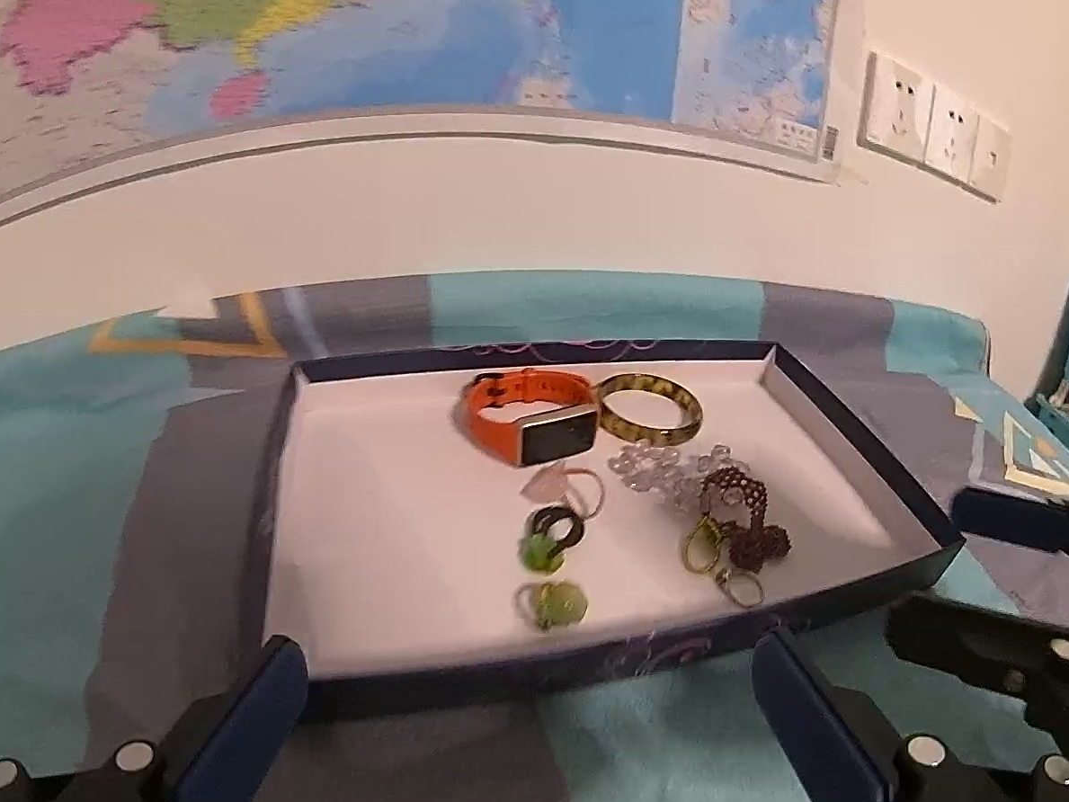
1. Would you mind estimating how wide the orange watch is?
a) 3.1 centimeters b) 0.8 centimeters c) 6.3 centimeters d) 1.5 centimeters
c
2. Report the depth value at the orange watch.
a) 66.9 centimeters b) 41.5 centimeters c) 25.8 centimeters
c
